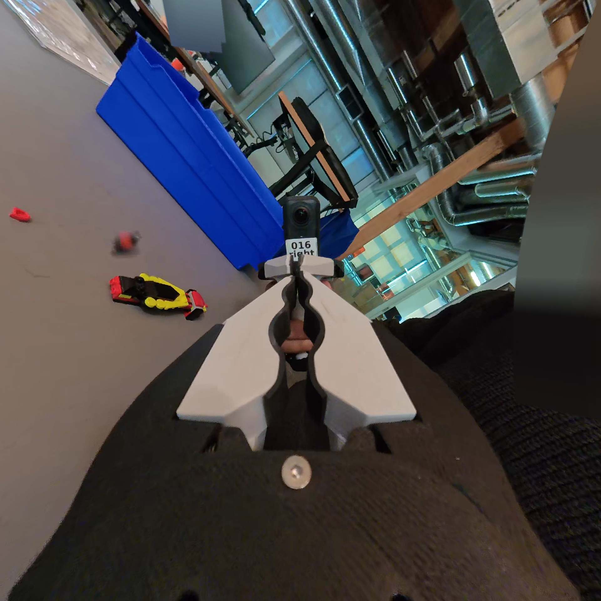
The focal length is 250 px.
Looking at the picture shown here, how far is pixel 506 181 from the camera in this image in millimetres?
2405

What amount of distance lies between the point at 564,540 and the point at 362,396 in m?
0.17

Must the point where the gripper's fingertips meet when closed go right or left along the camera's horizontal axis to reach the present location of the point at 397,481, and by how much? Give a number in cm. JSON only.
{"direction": "right", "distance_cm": 1.9}

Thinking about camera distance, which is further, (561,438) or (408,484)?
(561,438)

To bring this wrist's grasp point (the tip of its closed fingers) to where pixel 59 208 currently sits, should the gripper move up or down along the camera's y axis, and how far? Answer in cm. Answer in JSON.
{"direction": "up", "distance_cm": 5.5}

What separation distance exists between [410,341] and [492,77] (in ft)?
9.28

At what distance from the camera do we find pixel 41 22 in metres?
0.33

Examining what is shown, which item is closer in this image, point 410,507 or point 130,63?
point 410,507

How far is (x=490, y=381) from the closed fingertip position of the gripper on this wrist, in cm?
19.2

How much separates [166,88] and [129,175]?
113 millimetres

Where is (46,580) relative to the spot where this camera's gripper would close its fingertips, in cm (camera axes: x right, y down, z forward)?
(-4.1, 5.9, -11.2)

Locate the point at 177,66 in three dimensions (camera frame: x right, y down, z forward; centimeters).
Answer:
(-150.8, -286.8, 309.5)

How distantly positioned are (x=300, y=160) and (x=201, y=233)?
4.500 ft

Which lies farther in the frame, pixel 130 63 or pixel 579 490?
pixel 130 63

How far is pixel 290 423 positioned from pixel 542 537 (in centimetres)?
17.5

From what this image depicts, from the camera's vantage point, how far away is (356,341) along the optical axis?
0.09m

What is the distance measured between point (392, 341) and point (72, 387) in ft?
0.53

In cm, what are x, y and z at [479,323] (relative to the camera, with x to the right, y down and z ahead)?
(20.4, 2.6, 28.7)

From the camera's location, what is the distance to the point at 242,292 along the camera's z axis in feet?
1.25

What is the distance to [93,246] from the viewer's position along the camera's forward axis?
0.645ft

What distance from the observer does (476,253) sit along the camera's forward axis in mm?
3452

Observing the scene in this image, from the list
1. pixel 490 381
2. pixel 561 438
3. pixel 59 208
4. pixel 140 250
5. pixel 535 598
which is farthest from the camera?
pixel 140 250

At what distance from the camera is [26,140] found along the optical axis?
20.0cm

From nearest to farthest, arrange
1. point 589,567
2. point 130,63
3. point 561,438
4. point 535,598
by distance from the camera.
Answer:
point 535,598, point 589,567, point 561,438, point 130,63

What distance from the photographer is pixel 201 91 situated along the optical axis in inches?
128.41

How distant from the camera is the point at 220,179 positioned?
1.140ft

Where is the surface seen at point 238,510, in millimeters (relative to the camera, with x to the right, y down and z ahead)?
(-11, 37, 45)
